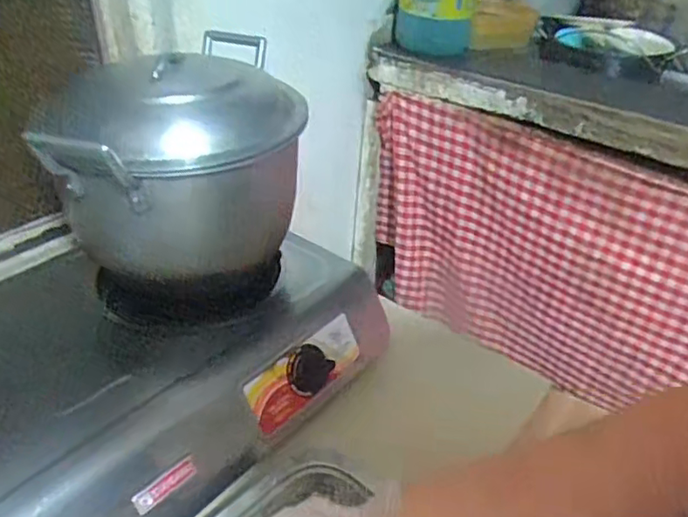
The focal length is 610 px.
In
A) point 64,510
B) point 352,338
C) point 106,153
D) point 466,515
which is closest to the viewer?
point 466,515

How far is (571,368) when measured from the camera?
1.281 m

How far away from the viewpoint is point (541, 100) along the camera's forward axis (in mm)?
1075

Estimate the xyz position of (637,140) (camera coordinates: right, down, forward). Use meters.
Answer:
(0.485, -0.195, 1.001)

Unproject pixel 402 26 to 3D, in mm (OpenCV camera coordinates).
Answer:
(119, -469, 1227)

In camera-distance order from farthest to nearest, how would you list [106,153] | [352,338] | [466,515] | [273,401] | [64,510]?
1. [352,338]
2. [273,401]
3. [64,510]
4. [106,153]
5. [466,515]

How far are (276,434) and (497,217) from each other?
758 mm

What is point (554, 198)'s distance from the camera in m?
1.145

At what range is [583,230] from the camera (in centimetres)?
111.8

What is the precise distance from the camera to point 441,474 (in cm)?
70.2

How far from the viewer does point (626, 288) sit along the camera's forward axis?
1.133 m

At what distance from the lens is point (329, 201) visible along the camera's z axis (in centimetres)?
145.6

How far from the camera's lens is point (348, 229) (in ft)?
4.866

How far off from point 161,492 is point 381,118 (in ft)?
3.060

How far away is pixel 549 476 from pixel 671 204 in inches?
31.22

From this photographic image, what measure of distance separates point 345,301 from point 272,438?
0.715 feet

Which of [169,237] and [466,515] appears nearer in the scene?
[466,515]

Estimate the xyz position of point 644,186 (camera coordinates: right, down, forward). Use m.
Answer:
(0.513, -0.123, 1.035)

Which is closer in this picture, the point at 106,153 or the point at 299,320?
the point at 106,153

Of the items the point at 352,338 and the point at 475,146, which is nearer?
the point at 352,338

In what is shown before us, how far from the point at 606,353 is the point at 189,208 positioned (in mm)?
960

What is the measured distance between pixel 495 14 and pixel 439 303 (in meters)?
0.671

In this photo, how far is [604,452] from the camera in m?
0.355
